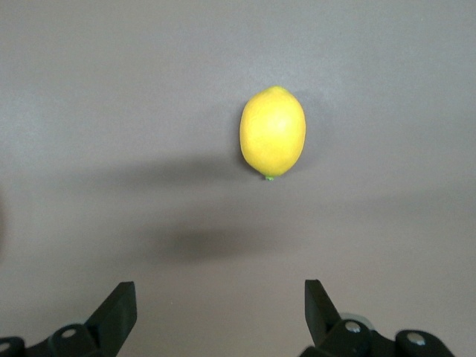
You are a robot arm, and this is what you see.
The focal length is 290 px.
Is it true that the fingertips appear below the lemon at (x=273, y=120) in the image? Yes.
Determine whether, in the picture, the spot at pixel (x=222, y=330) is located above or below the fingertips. Below.
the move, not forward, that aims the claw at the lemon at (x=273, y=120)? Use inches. Right by 1.6 in and up by 4.0 in.
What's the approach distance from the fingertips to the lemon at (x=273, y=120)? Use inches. About 4.0 in.
